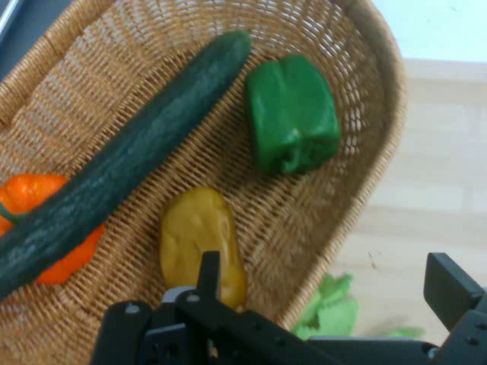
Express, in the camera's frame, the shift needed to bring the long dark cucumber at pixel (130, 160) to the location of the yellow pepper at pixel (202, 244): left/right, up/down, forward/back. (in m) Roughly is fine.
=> right by 0.05 m, down by 0.06 m, back by 0.01 m
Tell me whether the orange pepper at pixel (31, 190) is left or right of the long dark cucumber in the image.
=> left
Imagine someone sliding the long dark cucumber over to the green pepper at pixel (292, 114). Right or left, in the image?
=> right
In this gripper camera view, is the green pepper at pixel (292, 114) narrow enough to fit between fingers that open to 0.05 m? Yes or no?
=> no
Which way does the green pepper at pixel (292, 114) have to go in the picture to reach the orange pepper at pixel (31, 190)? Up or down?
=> down
